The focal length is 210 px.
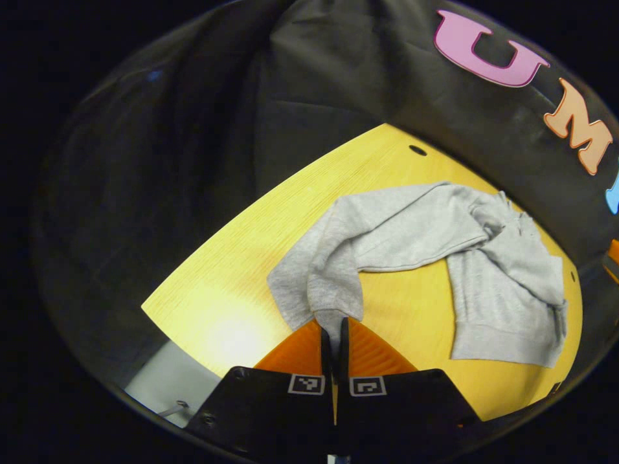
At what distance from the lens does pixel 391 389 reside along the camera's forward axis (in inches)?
2.06

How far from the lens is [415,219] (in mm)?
255

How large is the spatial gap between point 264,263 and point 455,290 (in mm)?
226

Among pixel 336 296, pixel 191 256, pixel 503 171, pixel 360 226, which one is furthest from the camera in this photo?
pixel 503 171

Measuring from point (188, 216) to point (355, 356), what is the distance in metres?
0.61

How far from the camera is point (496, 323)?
16.0cm

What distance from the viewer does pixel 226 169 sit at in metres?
0.57

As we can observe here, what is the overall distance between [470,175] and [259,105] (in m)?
0.65

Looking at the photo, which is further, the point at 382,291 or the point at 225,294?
the point at 382,291

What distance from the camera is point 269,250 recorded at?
0.20 meters

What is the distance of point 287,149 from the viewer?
61.5cm

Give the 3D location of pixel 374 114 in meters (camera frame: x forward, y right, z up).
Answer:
(0.507, 0.180, 0.403)

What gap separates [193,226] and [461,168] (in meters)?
0.83

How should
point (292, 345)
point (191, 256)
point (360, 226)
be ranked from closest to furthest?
1. point (292, 345)
2. point (191, 256)
3. point (360, 226)

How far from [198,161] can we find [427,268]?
0.56m

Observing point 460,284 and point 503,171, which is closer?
point 460,284

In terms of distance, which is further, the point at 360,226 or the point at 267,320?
the point at 360,226

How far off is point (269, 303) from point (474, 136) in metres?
0.66

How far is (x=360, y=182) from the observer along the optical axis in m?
0.31

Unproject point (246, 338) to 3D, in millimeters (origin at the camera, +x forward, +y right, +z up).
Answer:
(144, -55, -97)

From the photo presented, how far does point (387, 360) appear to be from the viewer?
0.08 m

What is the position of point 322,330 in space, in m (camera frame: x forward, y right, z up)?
(0.119, 0.006, -0.072)

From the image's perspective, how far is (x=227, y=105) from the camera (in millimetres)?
403
